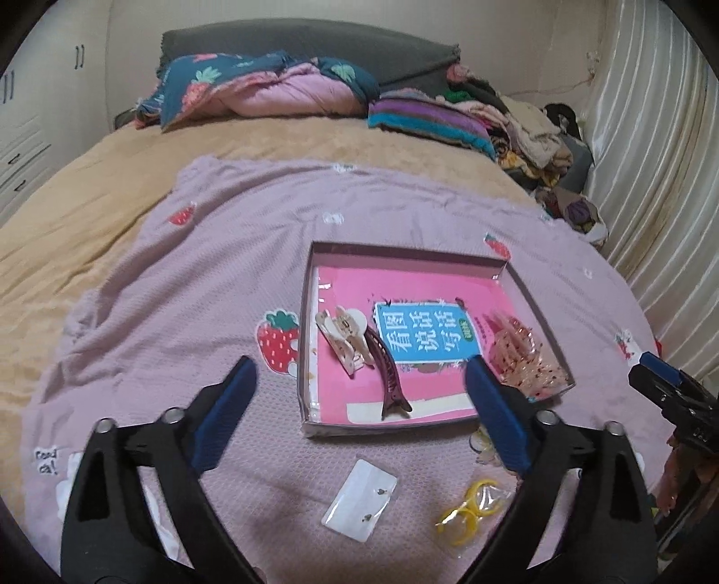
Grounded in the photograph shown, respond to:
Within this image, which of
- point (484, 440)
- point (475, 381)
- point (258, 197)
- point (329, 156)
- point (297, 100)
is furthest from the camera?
point (297, 100)

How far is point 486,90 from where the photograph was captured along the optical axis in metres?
1.42

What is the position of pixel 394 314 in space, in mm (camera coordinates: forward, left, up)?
(323, -41, -33)

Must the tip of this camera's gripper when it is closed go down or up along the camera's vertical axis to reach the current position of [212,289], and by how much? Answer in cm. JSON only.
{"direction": "up", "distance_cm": 3.2}

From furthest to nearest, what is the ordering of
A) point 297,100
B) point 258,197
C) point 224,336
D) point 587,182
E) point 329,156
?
point 587,182
point 297,100
point 329,156
point 258,197
point 224,336

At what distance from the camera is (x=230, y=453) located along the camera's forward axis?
176 millimetres

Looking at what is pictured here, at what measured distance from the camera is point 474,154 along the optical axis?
3.410ft

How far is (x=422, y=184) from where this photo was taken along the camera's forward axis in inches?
23.93

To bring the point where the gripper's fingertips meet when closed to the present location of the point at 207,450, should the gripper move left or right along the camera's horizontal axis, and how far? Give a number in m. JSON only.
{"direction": "left", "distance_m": 0.042}

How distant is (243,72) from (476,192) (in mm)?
987

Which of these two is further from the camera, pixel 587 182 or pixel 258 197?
pixel 587 182

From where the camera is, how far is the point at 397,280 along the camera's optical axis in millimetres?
367

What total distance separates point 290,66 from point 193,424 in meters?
1.37

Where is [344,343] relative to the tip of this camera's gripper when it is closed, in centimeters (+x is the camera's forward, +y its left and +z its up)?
(11.8, 1.3, -1.7)

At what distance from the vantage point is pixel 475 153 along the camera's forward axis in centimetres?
104.2

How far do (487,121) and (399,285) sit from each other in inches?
59.92

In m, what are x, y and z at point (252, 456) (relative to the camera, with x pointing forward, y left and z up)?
(0.181, 0.086, -0.137)

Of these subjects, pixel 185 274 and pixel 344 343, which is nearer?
pixel 344 343

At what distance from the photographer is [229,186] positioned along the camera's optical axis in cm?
43.4

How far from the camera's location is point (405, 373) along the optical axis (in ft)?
0.88

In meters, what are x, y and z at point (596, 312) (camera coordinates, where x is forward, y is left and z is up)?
(0.392, -0.465, -0.050)

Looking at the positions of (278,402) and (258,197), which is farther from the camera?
(258,197)

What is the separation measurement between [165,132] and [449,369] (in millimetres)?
1269

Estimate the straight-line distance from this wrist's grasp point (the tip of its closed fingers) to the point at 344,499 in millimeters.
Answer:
128

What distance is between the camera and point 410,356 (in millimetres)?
281

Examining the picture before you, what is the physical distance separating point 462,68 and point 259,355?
7.058ft

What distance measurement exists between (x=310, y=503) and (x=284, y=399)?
9.7 cm
